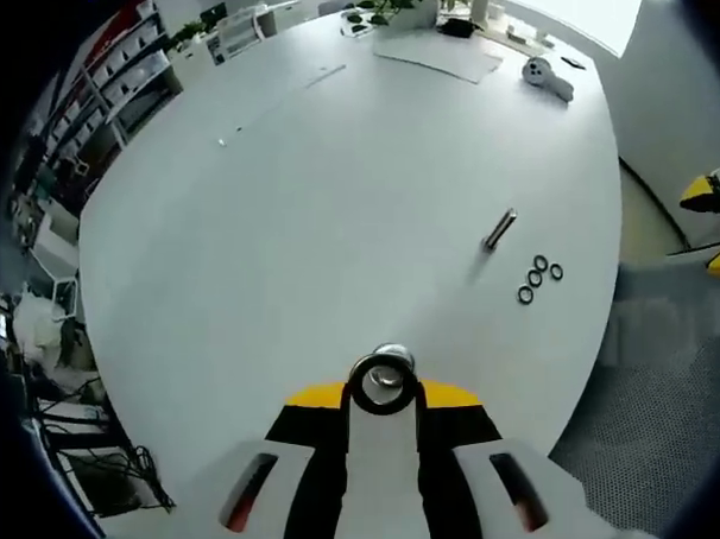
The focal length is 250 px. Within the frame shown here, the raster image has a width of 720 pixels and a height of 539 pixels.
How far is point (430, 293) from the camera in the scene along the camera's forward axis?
0.217 meters

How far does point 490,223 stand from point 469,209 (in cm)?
2.6

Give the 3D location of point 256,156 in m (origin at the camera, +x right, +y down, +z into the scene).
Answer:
(-0.150, -0.160, 0.310)

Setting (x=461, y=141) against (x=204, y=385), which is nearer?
(x=204, y=385)

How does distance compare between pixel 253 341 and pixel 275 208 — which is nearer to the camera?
pixel 253 341

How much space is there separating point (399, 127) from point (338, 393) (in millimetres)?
324

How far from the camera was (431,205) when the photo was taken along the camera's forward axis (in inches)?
9.79

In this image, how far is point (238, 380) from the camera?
8.11 inches

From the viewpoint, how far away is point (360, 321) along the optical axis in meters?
0.215

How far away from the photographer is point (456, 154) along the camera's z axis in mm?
273

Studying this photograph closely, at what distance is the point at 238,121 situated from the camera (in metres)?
0.357

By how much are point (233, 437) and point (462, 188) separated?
0.360 m

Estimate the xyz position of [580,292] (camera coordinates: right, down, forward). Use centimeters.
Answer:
(24.0, 2.5, 19.6)

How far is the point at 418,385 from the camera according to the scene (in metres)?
0.102

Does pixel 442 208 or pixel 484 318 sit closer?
pixel 484 318

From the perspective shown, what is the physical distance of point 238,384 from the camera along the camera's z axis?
0.205 m

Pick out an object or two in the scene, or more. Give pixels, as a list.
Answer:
- threaded stud (393, 349)
- washer (381, 385)

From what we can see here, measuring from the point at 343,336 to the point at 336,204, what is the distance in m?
0.136
